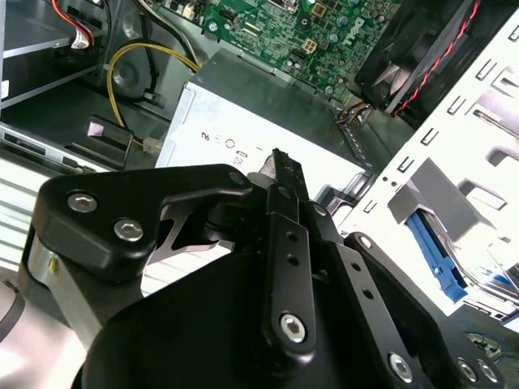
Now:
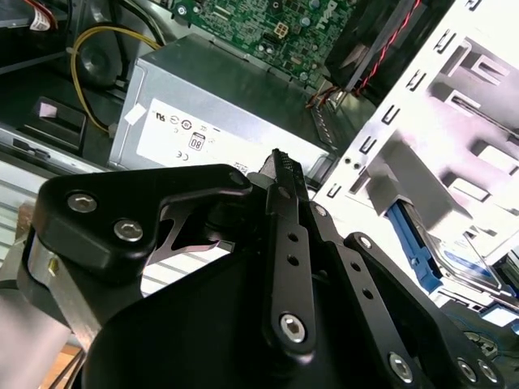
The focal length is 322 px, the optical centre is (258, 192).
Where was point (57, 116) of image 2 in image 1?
[103, 134]
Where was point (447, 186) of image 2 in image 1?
[466, 196]
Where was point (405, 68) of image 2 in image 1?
[446, 94]
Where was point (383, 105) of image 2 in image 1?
[423, 128]
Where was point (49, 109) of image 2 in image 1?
[97, 127]
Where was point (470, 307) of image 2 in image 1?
[492, 315]
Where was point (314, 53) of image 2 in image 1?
[340, 67]
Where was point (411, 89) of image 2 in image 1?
[451, 113]
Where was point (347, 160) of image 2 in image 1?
[384, 178]
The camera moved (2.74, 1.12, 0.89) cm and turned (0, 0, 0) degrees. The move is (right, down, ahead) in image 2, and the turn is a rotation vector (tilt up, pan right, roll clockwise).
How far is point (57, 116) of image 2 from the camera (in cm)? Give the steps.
Match in image 1: (103, 134)
Lens distortion: small
With the camera's turn undone = (103, 134) rotated by (0, 0, 0) degrees = (103, 134)
Disparity in x = 103 - 57 = 46 px
Pixels from centre = 103 - 258 = -155 px
Depth = (focal length × move right - pixels from centre × move ahead) / disparity = (322 × 2.74 - (-155) × 0.89) / 46 = (882.28 - (-137.95)) / 46 = 1020.23 / 46 = 22.2 cm
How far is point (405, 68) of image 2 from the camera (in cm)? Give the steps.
Match in image 1: (446, 94)
Lens distortion: small
With the camera's turn undone = (446, 94) rotated by (0, 0, 0) degrees = (446, 94)
Disparity in x = 446 - 405 = 41 px
Pixels from centre = 446 - 258 = 188 px
Depth = (focal length × move right - pixels from centre × move ahead) / disparity = (322 × 2.74 - 188 × 0.89) / 41 = (882.28 - 167.32) / 41 = 714.96 / 41 = 17.4 cm
